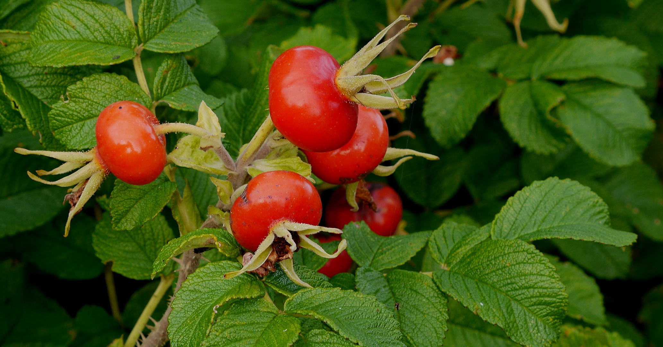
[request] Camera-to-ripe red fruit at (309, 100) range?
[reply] About 14.3cm
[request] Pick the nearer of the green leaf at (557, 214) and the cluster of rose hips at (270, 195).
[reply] The cluster of rose hips
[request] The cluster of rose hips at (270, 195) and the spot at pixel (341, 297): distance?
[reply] About 2.8cm
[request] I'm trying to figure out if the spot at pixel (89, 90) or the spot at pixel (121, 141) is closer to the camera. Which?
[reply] The spot at pixel (121, 141)
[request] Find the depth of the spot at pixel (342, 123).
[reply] About 14.6cm
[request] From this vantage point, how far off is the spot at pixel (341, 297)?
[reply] About 14.9cm
